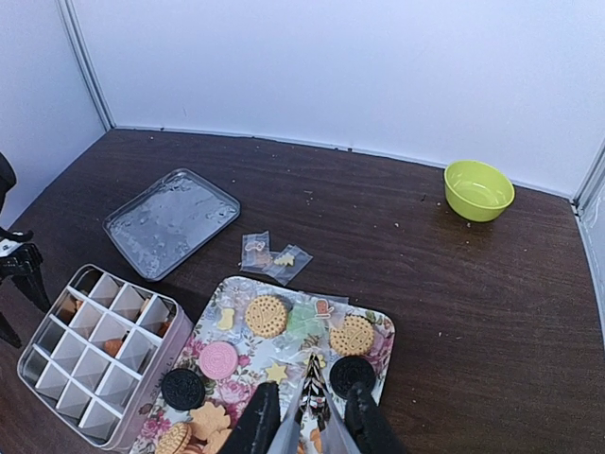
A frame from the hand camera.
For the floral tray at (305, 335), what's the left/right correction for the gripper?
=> 0.003 meters to the left
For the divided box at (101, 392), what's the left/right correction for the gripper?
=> 0.210 meters to the left
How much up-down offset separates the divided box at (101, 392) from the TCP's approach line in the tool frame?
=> 0.168 meters down
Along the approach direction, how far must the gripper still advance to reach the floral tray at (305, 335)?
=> Around 0.190 meters
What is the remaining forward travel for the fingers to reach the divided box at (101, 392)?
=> Around 0.095 meters
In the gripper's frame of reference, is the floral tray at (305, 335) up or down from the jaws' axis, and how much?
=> 0.152 meters down
